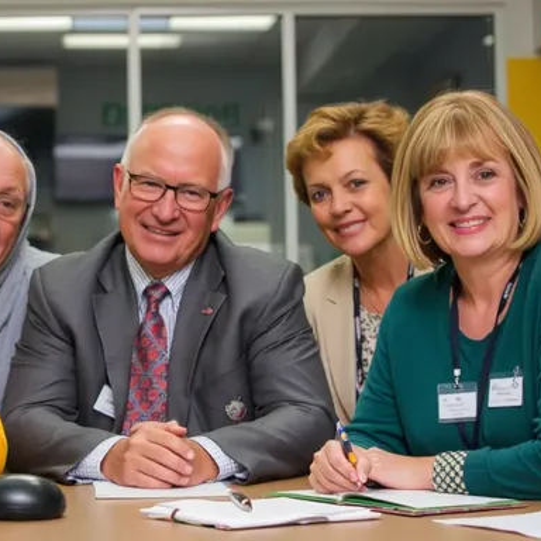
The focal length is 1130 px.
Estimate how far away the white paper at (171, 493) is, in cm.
204.5
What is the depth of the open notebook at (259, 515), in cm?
167.9
